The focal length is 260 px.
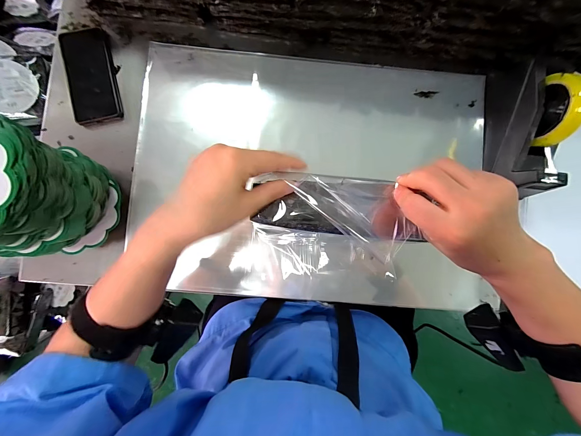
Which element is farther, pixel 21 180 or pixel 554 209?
pixel 554 209

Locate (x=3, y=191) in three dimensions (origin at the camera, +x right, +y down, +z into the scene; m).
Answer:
(-0.294, -0.027, 0.264)

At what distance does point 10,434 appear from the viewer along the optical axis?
0.607 feet

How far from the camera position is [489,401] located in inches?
36.99

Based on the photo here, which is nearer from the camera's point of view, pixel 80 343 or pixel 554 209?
pixel 80 343

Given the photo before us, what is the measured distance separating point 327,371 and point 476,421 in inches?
42.64

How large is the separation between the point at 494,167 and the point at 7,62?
4.032 feet

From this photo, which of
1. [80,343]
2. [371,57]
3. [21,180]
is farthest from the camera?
[371,57]

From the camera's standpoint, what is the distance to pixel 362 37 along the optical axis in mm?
447

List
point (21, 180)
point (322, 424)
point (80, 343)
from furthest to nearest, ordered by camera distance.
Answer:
1. point (21, 180)
2. point (80, 343)
3. point (322, 424)

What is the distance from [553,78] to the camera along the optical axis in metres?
0.369

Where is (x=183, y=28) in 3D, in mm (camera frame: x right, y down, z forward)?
(-197, -347, 472)

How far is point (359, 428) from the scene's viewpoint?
204mm

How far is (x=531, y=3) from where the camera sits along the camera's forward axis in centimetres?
34.7

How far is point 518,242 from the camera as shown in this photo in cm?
20.7

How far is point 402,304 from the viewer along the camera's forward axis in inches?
23.53

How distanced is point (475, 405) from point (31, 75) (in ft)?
6.025

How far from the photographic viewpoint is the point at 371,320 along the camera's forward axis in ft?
1.522

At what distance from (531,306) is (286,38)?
1.714 feet

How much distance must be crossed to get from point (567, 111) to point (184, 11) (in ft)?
1.987

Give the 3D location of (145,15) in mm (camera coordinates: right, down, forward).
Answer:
(-256, -357, 455)

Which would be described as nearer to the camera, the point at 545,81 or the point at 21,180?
the point at 21,180

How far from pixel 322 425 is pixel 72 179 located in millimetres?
390
